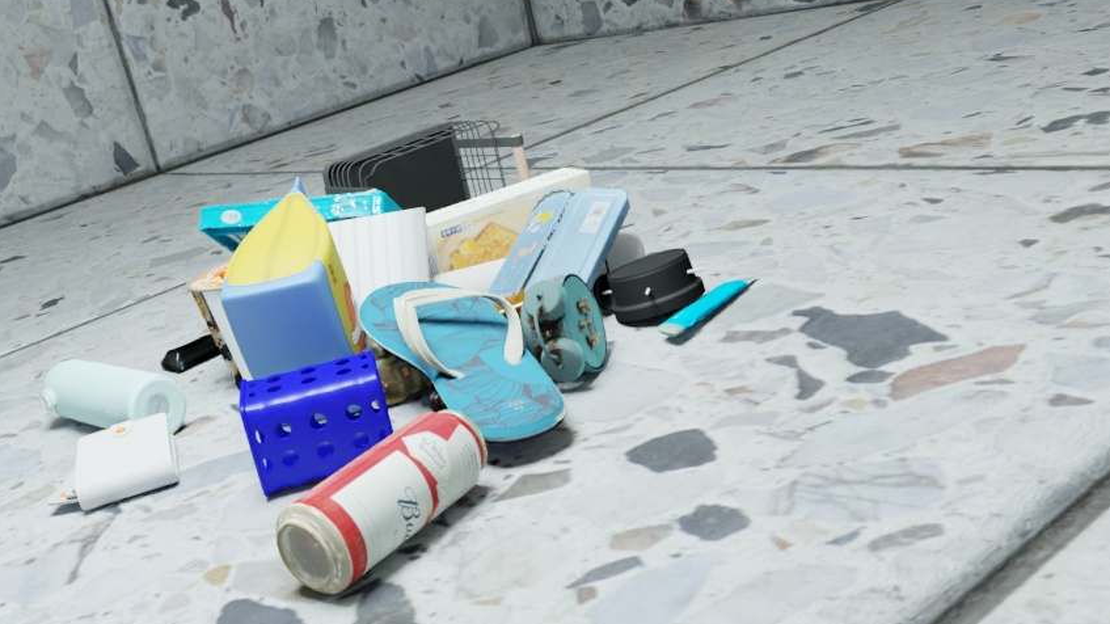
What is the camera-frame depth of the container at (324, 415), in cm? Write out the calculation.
Opposite edges: (247, 442), (387, 404)
Real size across the view ≈ 11.9 cm
Size in the image = √((387 − 247)² + (442 − 404)²) = 145 px
Focal length ≈ 1200 px
Distance from the camera = focal length × real size ÷ size in the image = 1200 × 11.9 ÷ 145 = 98.5 cm
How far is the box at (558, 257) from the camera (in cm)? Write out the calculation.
Opposite edges: (584, 188), (516, 303)
Real size across the view ≈ 13.4 cm
Size in the image = √((584 − 516)² + (303 − 188)²) = 134 px
Distance from the camera = focal length × real size ÷ size in the image = 1200 × 13.4 ÷ 134 = 120.0 cm
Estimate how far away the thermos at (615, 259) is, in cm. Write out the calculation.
Opposite edges: (441, 283), (641, 237)
Real size across the view ≈ 22.0 cm
Size in the image = √((641 − 441)² + (283 − 237)²) = 205 px
Distance from the camera = focal length × real size ÷ size in the image = 1200 × 22.0 ÷ 205 = 128.8 cm
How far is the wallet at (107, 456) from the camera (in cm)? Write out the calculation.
Opposite edges: (50, 500), (177, 460)
Real size across the view ≈ 12.1 cm
Size in the image = √((177 − 50)² + (500 − 460)²) = 133 px
Distance from the camera = focal length × real size ÷ size in the image = 1200 × 12.1 ÷ 133 = 109.2 cm
